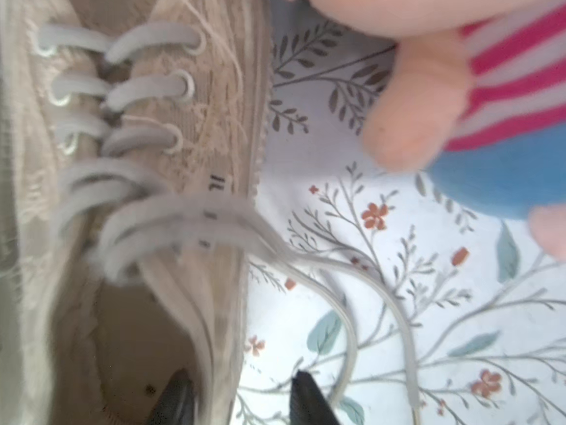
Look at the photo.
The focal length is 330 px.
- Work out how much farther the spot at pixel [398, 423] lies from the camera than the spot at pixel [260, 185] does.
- 3.1 cm
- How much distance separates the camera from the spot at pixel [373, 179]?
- 16.9 cm
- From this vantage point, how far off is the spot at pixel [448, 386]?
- 19.3 cm
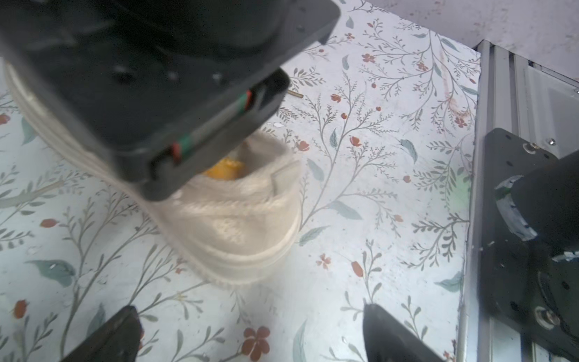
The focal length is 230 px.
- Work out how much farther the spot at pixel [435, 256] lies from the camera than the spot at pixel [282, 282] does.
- 4.1 cm
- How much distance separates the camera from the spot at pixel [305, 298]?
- 15.6 cm
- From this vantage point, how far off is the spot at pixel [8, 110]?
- 16.1 cm
